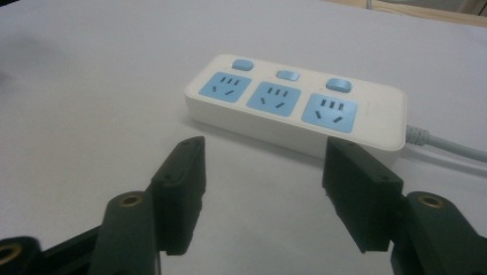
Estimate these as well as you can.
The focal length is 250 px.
Prompt: Centring the blue button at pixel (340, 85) horizontally in the frame: does it need to travel right or left?
Response: Left

Prompt: Given the location of the blue button at pixel (340, 85), what camera-frame translation (left/right, up/down, forward/back) would bring the white power strip at pixel (288, 105) to it?
Response: 4.3 centimeters right, then 1.8 centimeters up, then 1.1 centimeters forward

